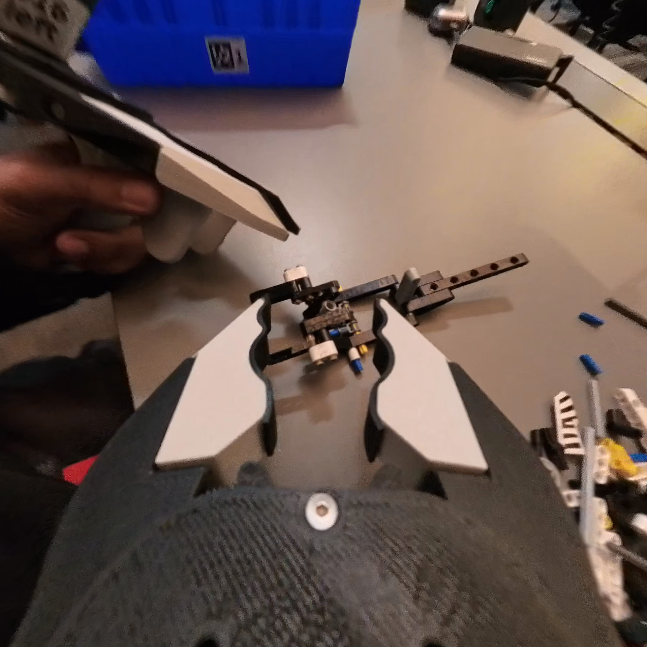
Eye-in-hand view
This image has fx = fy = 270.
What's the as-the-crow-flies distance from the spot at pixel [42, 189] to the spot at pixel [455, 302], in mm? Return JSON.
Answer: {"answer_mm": 256}
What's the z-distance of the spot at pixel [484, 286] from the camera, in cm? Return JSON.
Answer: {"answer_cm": 22.3}
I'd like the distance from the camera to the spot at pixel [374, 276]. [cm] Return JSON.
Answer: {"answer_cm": 21.9}
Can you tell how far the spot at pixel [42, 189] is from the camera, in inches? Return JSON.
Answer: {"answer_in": 5.0}
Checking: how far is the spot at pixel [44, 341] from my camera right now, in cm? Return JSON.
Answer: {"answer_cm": 86.3}
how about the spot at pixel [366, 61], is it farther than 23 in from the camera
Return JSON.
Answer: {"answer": false}
